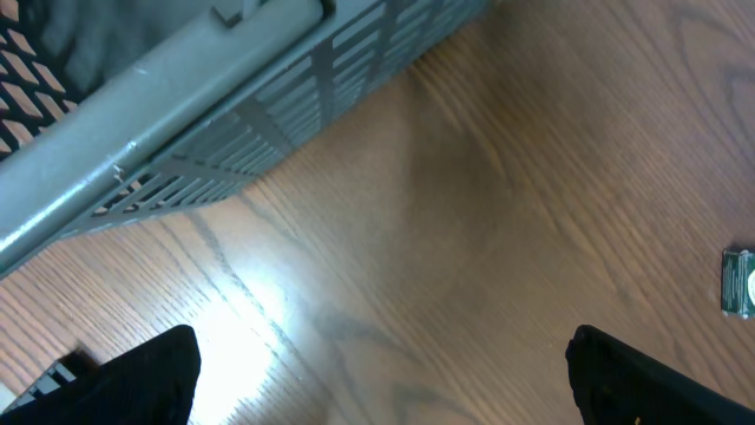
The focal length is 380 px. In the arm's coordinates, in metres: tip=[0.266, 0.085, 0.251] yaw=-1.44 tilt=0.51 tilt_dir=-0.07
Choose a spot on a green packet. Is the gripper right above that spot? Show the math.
Green packet: at (737, 275)
Where the gripper would land: (347, 262)
Gap right in the picture ≈ 0.379 m
Gap up in the picture ≈ -0.011 m
Picture right, in the arm's axes = (cos(yaw), sin(yaw)) = (cos(-1.44), sin(-1.44)) = (0.130, -0.991)
Picture up, in the arm's axes = (-sin(yaw), cos(yaw)) = (0.991, 0.130)
Move = gap right × picture right + gap up × picture up = 0.379 × (0.130, -0.991) + (-0.011) × (0.991, 0.130) = (0.038, -0.377) m
Target = tip + move = (0.266, 0.085) + (0.038, -0.377) = (0.304, -0.292) m
Distance to move = √(0.038² + (-0.377)²) = 0.379 m
Lined up (within 0.02 m)? 0.379 ≥ 0.02, so no
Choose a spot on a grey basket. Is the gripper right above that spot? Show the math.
Grey basket: at (174, 135)
Where the gripper would land: (347, 262)
Gap right in the picture ≈ -0.062 m
Gap up in the picture ≈ 0.059 m
Picture right, in the arm's axes = (cos(yaw), sin(yaw)) = (cos(-1.44), sin(-1.44)) = (0.130, -0.991)
Picture up, in the arm's axes = (-sin(yaw), cos(yaw)) = (0.991, 0.130)
Move = gap right × picture right + gap up × picture up = -0.062 × (0.130, -0.991) + 0.059 × (0.991, 0.130) = (0.050, 0.069) m
Target = tip + move = (0.266, 0.085) + (0.050, 0.069) = (0.316, 0.154) m
Distance to move = √(0.050² + 0.069²) = 0.085 m
Lined up (within 0.02 m)? 0.085 ≥ 0.02, so no
